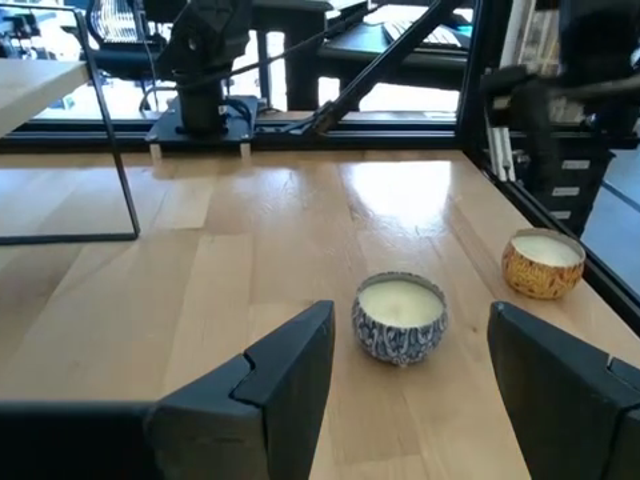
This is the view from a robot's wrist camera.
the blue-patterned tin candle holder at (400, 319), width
About 59 millimeters

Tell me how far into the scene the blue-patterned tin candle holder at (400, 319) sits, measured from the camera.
About 270 millimeters

